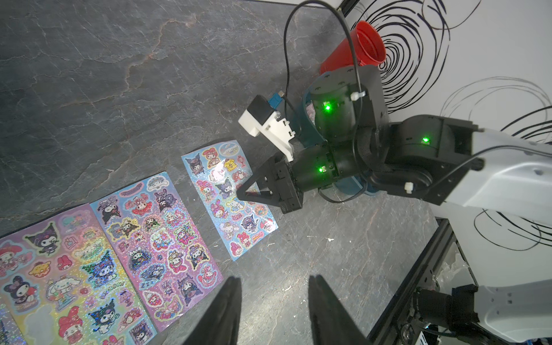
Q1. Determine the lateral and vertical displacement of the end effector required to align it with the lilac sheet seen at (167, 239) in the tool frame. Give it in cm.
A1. 14.3 left; 10.1 down

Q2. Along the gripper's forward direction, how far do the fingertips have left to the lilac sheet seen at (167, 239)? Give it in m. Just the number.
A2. 0.132

